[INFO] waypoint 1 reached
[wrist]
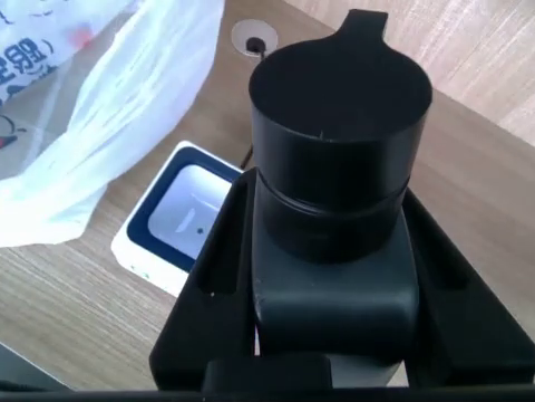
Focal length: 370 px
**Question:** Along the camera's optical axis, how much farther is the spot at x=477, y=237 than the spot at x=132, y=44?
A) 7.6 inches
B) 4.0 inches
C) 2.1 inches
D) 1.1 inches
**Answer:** C)

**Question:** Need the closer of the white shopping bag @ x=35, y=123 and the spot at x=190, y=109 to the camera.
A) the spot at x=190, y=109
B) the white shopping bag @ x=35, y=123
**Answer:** B)

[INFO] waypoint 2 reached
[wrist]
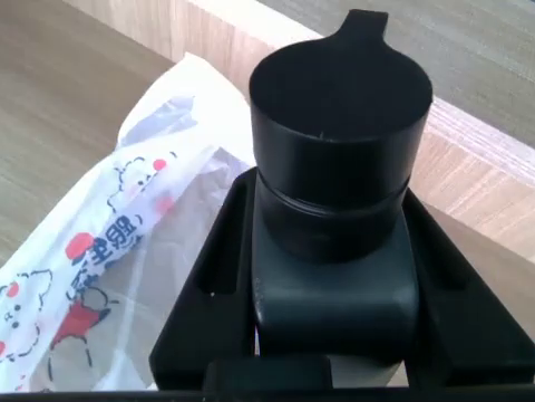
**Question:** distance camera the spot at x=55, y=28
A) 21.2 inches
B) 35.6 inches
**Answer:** A)

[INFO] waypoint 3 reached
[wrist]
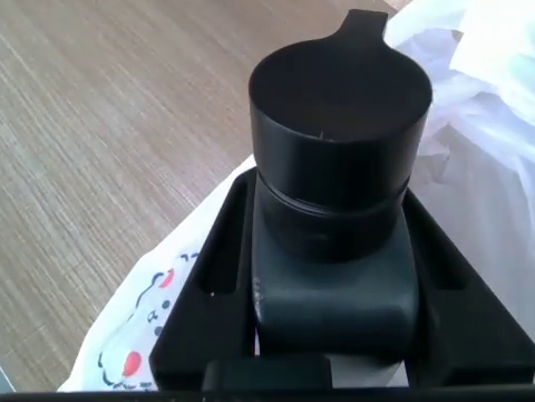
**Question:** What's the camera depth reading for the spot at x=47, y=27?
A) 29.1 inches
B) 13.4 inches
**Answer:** B)

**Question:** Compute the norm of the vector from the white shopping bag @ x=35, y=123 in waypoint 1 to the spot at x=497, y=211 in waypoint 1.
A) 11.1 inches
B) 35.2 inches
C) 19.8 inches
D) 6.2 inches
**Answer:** C)

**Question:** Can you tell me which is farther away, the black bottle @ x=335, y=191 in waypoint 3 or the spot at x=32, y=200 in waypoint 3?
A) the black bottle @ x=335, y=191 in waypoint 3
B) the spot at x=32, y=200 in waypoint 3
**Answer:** B)

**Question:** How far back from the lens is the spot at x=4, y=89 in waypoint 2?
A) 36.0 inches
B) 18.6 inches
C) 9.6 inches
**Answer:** B)

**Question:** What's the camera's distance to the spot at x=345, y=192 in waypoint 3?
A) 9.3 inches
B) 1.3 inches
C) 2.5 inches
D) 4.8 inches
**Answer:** C)

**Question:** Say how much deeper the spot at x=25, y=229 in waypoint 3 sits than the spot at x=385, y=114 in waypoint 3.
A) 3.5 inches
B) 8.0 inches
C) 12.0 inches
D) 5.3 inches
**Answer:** B)

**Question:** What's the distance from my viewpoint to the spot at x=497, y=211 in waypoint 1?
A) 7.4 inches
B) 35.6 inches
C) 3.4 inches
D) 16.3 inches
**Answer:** D)

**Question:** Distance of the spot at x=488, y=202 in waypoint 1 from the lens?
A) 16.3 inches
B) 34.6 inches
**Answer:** A)

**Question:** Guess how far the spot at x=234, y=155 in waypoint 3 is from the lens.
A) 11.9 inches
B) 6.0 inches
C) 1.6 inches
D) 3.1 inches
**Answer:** A)

